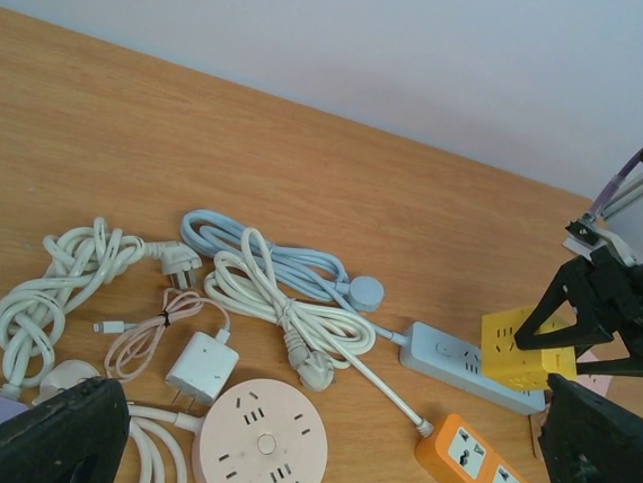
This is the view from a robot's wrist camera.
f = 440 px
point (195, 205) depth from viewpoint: 0.463 metres
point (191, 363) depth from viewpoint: 0.342 metres
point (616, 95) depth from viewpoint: 0.678 metres
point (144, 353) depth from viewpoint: 0.344 metres
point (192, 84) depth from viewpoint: 0.569 metres
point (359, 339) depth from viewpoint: 0.434 metres
